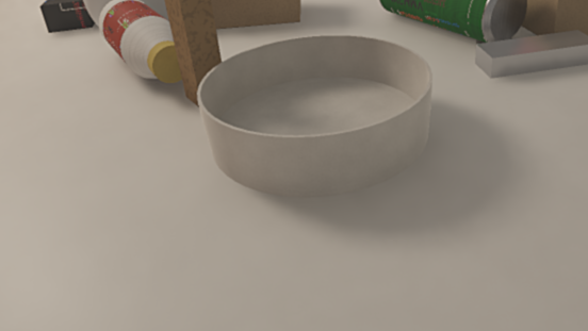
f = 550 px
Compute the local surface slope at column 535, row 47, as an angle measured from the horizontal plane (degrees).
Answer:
2°.
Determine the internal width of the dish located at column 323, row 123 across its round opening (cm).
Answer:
14 cm.
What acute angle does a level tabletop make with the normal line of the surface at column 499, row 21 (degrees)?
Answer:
0°.
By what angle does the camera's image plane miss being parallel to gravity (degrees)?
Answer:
34°.
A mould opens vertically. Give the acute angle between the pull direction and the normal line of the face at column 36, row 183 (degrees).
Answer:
0°.
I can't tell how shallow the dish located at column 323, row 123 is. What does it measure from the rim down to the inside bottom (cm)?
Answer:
3 cm.
